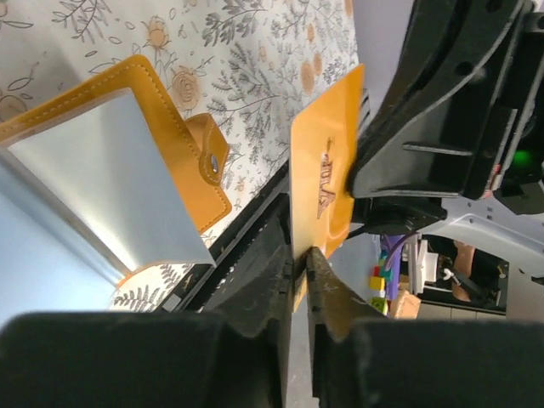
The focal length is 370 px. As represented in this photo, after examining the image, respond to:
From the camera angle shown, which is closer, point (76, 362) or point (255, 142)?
point (76, 362)

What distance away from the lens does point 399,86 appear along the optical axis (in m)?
0.17

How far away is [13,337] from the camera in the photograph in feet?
0.12

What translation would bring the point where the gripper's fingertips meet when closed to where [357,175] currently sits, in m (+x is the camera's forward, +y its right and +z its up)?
(0.003, 0.025, 0.032)

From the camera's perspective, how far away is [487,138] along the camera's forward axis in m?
0.18

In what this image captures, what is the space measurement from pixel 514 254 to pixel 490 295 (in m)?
1.18

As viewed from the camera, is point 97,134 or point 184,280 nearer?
point 97,134

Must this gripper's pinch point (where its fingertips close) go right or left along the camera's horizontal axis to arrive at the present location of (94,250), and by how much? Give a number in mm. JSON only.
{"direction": "left", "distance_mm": 101}

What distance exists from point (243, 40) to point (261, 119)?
7.1 cm

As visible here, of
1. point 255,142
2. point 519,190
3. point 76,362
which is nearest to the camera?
point 76,362

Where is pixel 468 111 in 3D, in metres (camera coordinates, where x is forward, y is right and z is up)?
(0.178, 0.100, 0.047)

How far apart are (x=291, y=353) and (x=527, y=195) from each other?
306 mm

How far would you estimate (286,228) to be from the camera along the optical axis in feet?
1.30

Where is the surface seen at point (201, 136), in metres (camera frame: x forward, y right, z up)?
(0.182, -0.034, 0.033)

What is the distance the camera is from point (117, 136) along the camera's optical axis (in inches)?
6.17

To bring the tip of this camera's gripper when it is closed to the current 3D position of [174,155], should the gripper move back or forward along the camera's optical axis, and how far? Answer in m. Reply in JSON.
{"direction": "forward", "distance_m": 0.026}

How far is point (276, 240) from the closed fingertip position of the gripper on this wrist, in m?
0.24

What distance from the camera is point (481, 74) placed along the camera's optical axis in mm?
170

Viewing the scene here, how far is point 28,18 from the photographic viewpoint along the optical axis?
17.3cm

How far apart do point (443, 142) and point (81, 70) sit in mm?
189

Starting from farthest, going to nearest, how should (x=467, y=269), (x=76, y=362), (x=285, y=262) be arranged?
(x=467, y=269)
(x=285, y=262)
(x=76, y=362)

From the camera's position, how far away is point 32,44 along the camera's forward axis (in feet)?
0.57

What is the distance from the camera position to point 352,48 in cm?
59.6

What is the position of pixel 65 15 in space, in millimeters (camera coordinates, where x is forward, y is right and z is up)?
(187, -100, 92)

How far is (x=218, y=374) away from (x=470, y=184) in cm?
18.8

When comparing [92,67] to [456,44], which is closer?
[456,44]
